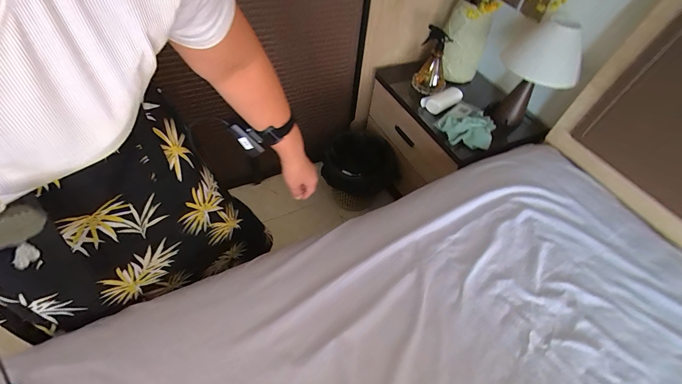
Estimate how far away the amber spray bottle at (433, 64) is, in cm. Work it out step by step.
Edges: (443, 30), (424, 95)
True span ≈ 22.8 cm
Span in the image = √((443 - 424)² + (95 - 30)²) = 68 px
Focal length ≈ 310 px
Depth = focal length × true span / span in the image = 310 × 22.8 / 68 = 103.9 cm
